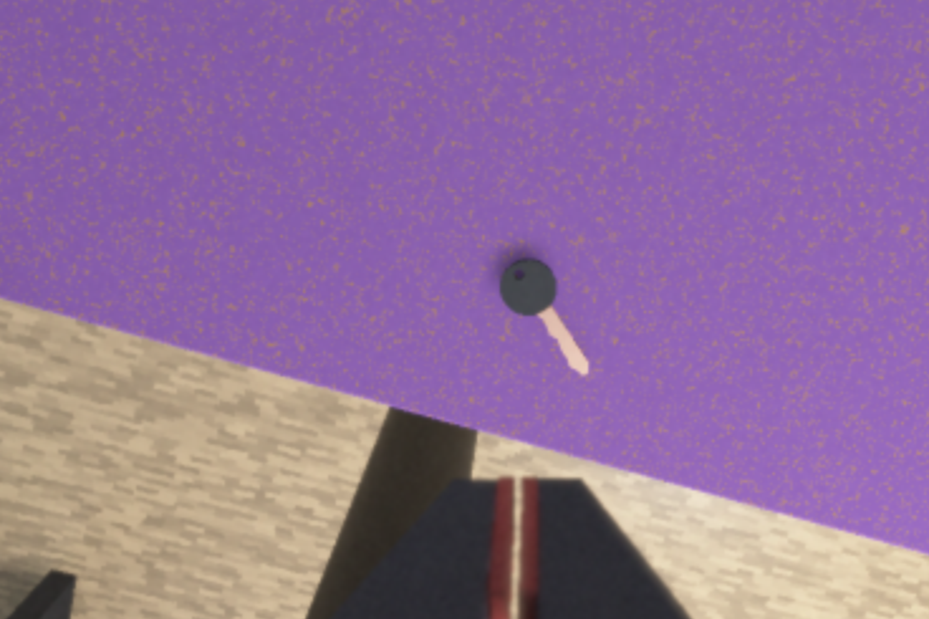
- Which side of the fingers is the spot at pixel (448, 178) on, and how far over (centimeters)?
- Left: 2.9 cm.
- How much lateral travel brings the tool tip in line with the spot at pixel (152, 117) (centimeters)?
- Left: 13.0 cm.
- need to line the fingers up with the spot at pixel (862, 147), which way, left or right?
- Right.
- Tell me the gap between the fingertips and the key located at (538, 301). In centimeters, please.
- 19.0 cm.
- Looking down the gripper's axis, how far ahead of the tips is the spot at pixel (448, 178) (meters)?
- 0.191 m.
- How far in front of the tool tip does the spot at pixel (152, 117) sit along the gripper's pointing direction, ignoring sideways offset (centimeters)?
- 19.0 cm.
